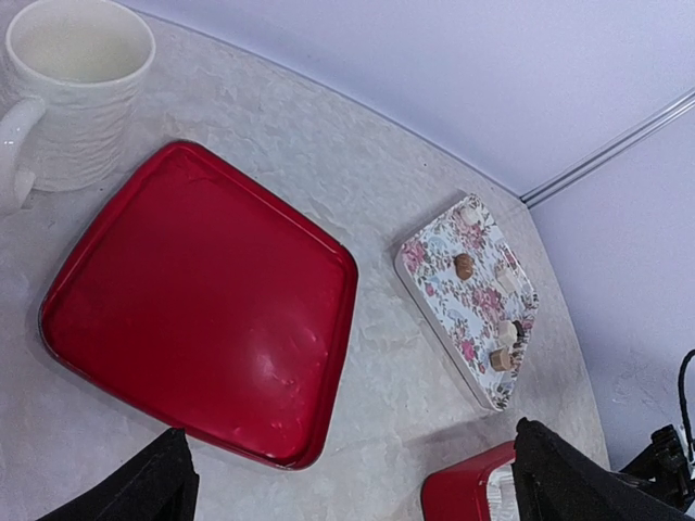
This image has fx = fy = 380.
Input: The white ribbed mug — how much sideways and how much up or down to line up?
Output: left: 7.0 in; up: 5.1 in
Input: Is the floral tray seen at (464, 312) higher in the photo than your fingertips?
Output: yes
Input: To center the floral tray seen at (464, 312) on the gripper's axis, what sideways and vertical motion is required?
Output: right: 5.2 in; down: 6.0 in
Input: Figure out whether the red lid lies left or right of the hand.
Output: left
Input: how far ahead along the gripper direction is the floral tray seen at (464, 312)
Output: 11.5 in
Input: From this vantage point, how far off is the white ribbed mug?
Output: 7.1 in
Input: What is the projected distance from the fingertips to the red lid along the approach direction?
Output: 5.2 in
